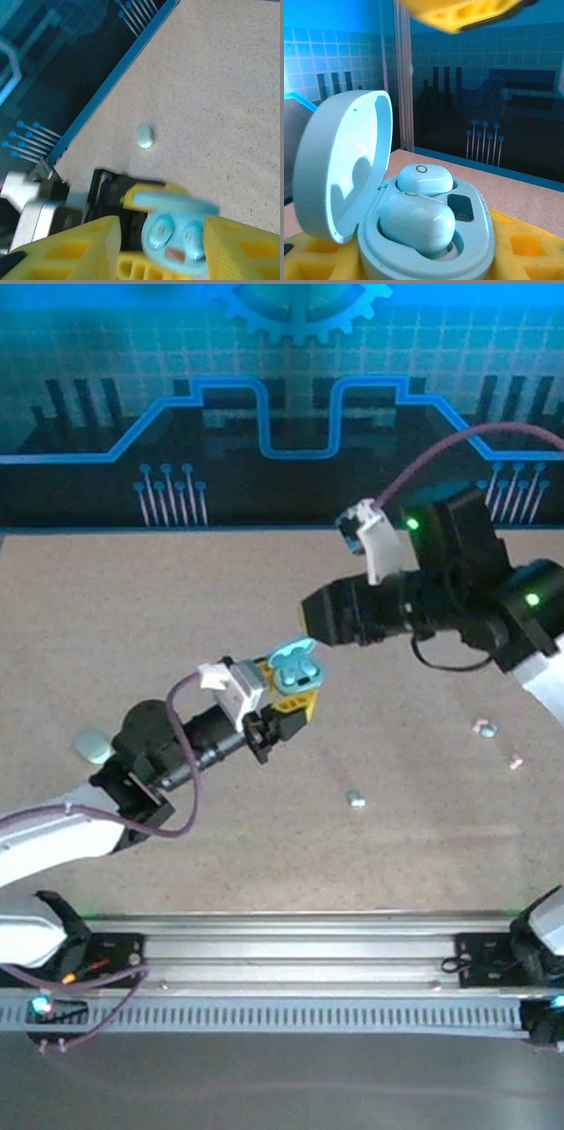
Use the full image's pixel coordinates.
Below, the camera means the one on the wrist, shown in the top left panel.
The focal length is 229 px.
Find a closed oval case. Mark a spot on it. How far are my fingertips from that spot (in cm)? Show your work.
Where the fingertips would meet: pixel (161, 227), depth: about 9.3 cm
Closed oval case: pixel (145, 136), depth: about 55.2 cm
Forward = object depth - fingertip depth = 55.2 - 9.3 = 45.9 cm
Right of the fingertips: about -3.4 cm
Down from the fingertips: about -4.9 cm
Total distance = sqrt(forward^2 + right^2 + down^2) = sqrt(45.9^2 + (-3.4)^2 + (-4.9)^2) = 46.3 cm
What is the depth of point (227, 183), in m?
0.44
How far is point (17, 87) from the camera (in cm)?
61.2
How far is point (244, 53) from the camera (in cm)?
53.8
